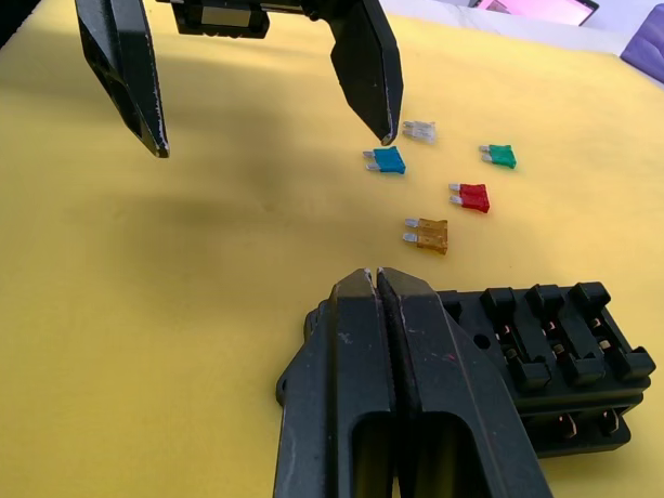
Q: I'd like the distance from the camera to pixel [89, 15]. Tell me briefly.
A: About 10.9 cm from the camera.
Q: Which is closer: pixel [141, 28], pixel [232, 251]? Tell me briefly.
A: Should be pixel [141, 28].
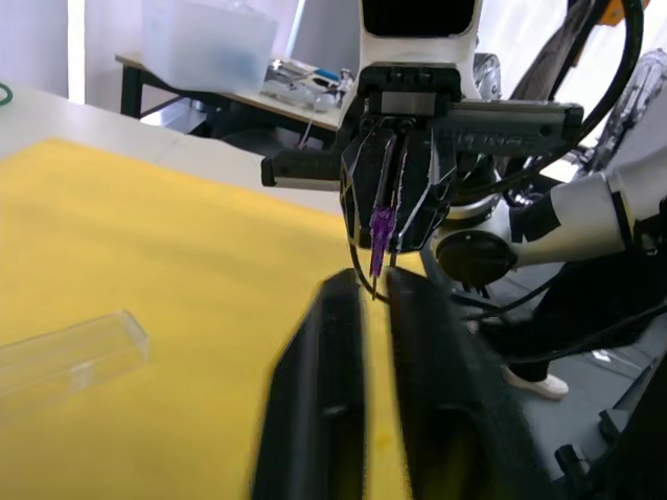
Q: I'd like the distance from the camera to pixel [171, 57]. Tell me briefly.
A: About 87.2 cm from the camera.
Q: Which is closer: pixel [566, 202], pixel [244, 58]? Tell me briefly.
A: Should be pixel [566, 202].
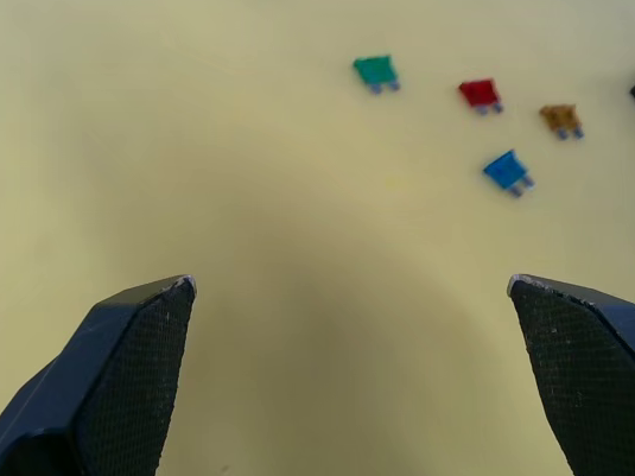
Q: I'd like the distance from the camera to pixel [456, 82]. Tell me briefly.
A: About 22.6 cm from the camera.
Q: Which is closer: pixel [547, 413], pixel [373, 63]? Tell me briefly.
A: Should be pixel [547, 413].
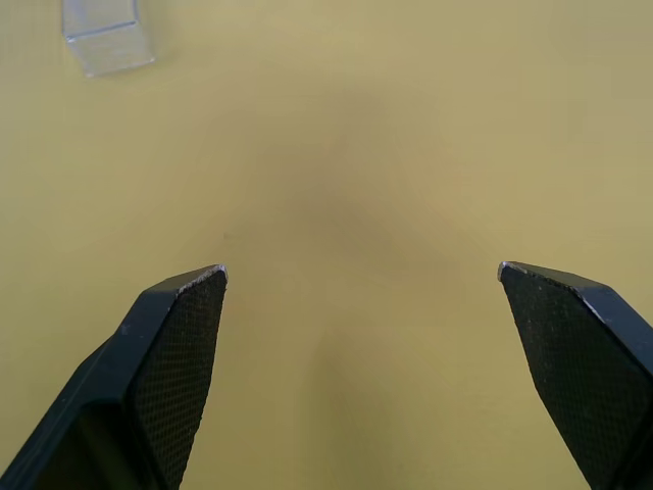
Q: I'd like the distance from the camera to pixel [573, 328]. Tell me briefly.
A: About 7.2 cm from the camera.
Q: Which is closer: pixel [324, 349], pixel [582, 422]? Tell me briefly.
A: Should be pixel [582, 422].
